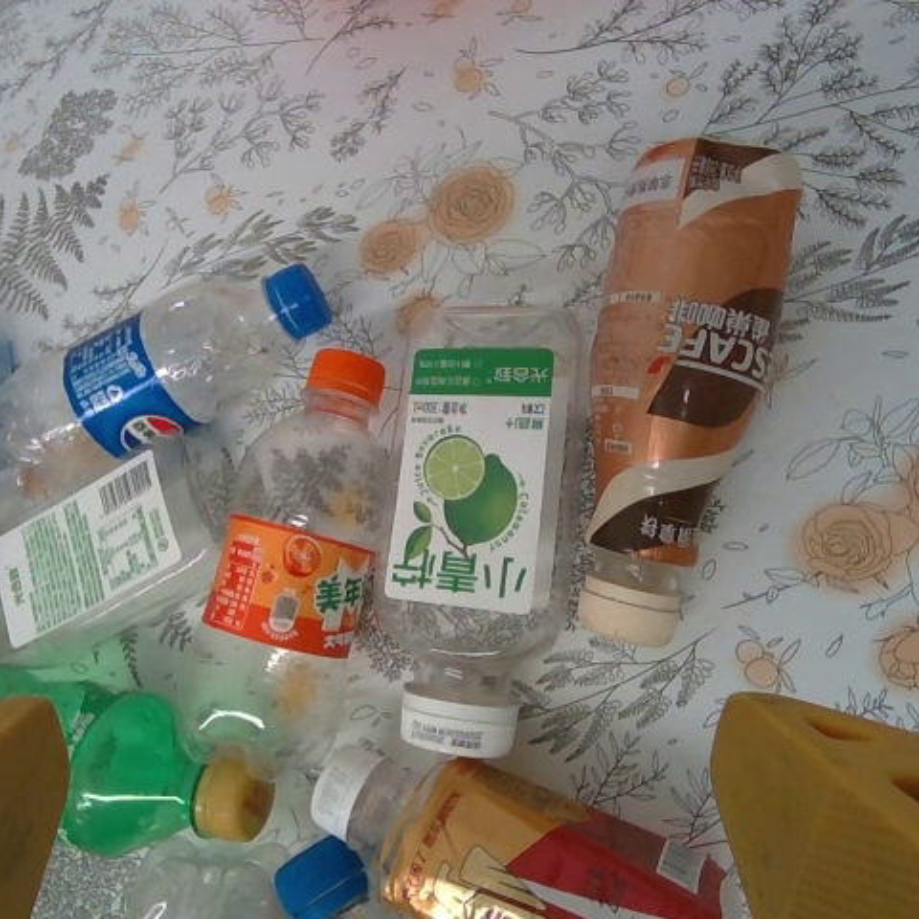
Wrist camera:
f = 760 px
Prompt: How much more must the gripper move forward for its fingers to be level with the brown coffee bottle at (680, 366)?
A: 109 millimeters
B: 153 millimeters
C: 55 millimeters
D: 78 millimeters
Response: B

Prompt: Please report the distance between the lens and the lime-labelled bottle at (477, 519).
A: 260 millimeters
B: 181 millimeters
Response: A

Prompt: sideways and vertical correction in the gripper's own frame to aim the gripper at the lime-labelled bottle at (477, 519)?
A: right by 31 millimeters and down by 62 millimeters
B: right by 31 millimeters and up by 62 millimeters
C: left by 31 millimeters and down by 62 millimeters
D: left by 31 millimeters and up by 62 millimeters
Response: A

